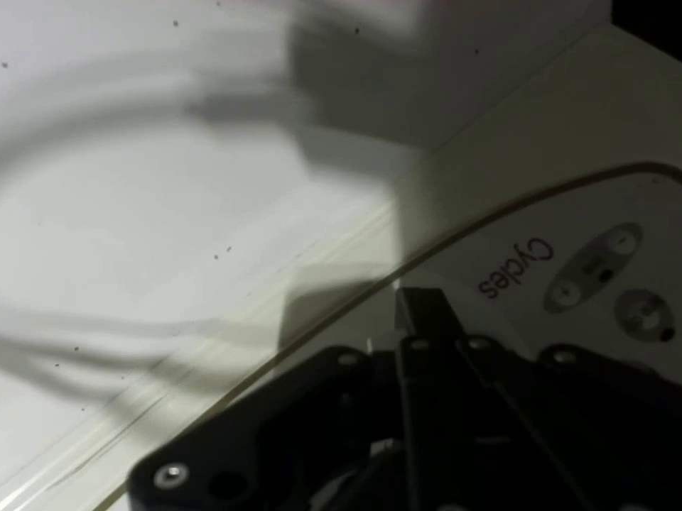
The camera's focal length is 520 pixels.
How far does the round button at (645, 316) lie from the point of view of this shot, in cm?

Roughly 17.5 cm

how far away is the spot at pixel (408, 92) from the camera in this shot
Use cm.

Roughly 19.3 cm

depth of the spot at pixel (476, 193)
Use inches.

Roughly 8.0 in

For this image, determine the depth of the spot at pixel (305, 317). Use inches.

Roughly 7.4 in

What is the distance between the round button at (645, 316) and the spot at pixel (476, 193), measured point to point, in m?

Roughly 0.071 m

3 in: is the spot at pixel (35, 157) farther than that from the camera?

Yes

